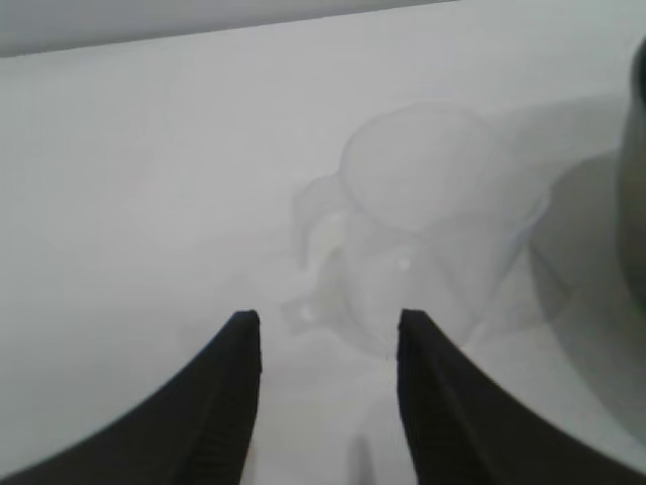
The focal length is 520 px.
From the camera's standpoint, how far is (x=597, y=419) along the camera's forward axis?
199 millimetres

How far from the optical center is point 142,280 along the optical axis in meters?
0.24

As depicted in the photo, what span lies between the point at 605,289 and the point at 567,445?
0.19 meters

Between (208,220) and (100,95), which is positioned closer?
(208,220)

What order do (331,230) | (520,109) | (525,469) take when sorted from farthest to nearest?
(520,109) > (331,230) > (525,469)

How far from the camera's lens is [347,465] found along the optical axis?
190mm

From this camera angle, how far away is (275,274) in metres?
0.24

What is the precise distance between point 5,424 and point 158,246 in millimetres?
96

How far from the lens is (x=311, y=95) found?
34.4 cm

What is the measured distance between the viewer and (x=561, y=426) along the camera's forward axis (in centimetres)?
19.5

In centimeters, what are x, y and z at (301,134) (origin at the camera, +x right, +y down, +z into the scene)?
(-1.8, -5.6, 31.6)

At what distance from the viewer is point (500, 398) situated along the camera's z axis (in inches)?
3.31

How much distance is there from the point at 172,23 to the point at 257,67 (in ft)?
0.32

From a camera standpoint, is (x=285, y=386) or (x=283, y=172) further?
(x=283, y=172)

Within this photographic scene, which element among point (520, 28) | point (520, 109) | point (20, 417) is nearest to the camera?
point (20, 417)

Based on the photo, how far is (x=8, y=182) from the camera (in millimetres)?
290

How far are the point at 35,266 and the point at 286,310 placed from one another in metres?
0.12

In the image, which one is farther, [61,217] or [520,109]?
[520,109]

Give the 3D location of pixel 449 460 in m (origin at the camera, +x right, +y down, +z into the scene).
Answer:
(0.018, 0.036, 0.080)

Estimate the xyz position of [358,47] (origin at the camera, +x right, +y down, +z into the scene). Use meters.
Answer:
(0.020, -0.133, 0.386)

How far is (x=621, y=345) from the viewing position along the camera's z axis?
21.8 centimetres

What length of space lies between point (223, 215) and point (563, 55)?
10.78 inches

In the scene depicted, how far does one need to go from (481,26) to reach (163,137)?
257 millimetres
